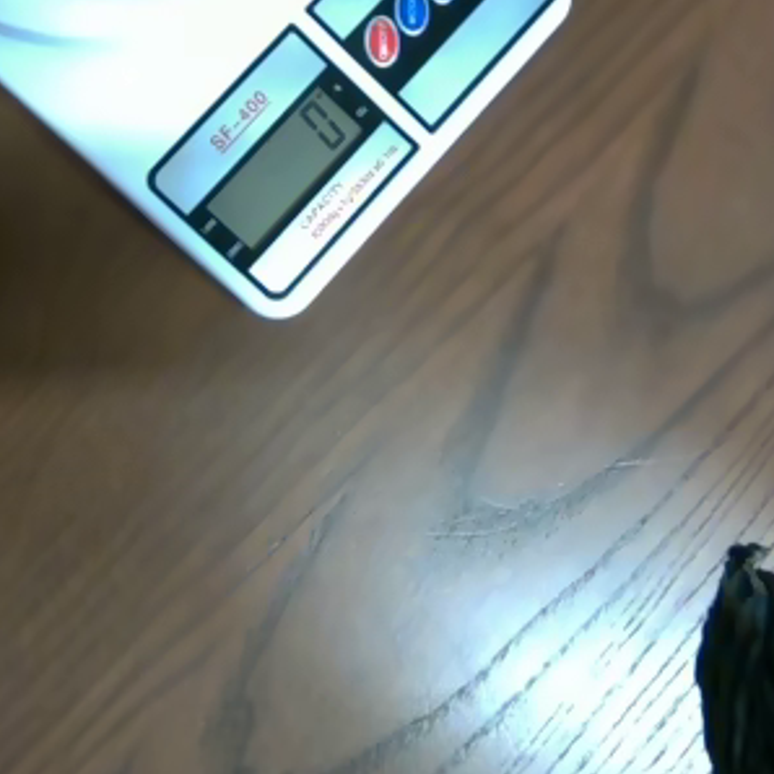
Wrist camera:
**Taking x to grow rightward, would the offset dx = x_centre - x_object for the scale at x=266, y=92 be positive or negative?
A) negative B) positive**
B) positive

**If the scale at x=266, y=92 had to be moved to sit on the centre marker, should it go left or right?
A) left B) right**
B) right

